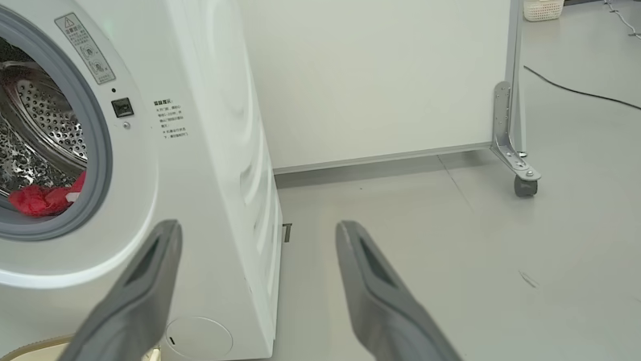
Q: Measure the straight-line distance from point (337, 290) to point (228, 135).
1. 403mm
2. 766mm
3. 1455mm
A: 1. 403mm
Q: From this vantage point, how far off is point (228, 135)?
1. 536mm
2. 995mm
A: 1. 536mm
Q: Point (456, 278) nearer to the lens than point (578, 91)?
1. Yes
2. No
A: 1. Yes
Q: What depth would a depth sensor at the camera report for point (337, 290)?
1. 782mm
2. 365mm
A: 1. 782mm
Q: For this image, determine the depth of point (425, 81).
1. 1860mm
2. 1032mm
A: 2. 1032mm
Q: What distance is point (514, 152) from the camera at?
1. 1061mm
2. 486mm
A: 1. 1061mm
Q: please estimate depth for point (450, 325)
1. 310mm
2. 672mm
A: 2. 672mm
